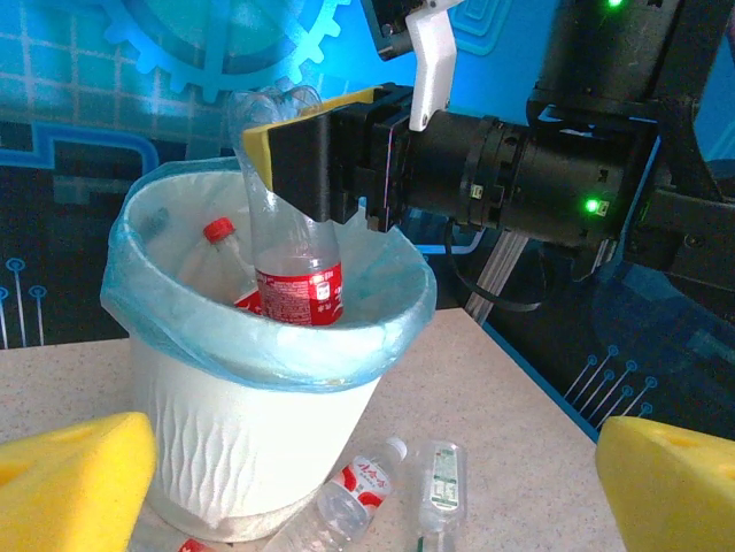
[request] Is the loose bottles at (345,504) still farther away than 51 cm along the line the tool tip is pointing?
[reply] no
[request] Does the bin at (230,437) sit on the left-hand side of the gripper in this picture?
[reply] yes
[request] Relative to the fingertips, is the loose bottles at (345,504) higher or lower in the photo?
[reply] lower
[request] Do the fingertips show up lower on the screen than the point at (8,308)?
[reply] yes
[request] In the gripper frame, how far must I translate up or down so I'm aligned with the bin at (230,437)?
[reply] down 19.7 cm
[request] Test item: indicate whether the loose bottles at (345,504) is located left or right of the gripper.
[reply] left
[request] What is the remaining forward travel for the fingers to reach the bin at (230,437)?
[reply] approximately 18.2 cm
